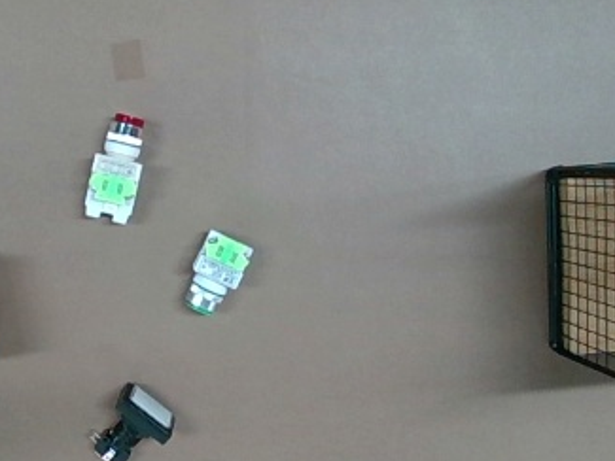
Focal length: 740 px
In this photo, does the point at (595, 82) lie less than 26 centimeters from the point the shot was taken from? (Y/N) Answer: N.
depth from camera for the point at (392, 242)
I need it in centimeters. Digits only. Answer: 62.6
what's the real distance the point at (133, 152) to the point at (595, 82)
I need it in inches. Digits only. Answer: 15.2
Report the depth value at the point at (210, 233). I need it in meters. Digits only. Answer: 0.575
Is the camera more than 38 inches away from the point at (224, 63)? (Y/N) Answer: N.
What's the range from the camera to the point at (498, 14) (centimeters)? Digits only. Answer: 62.9
